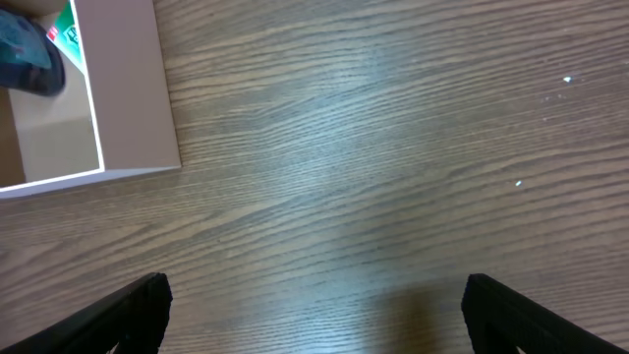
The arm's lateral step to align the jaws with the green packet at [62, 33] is 0.236 meters to the left.
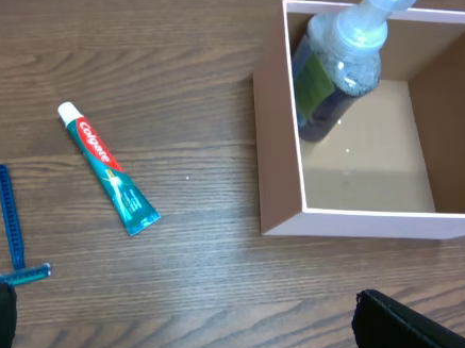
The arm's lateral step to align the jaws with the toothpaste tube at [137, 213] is 0.045 meters to the left.
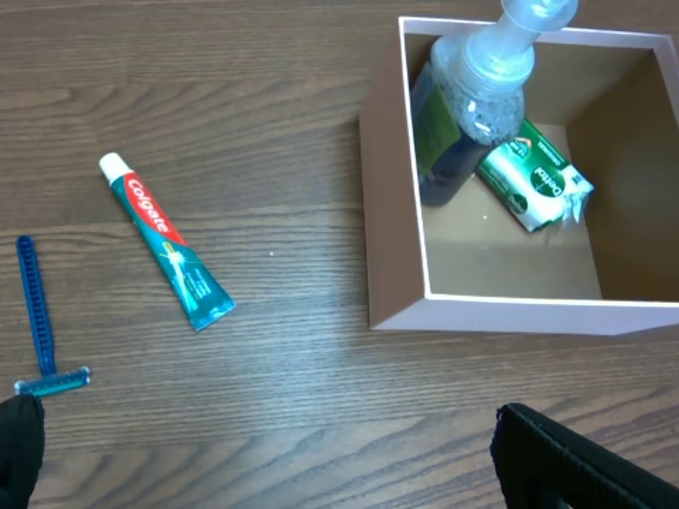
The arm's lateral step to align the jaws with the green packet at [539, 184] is 0.199 meters to the right.
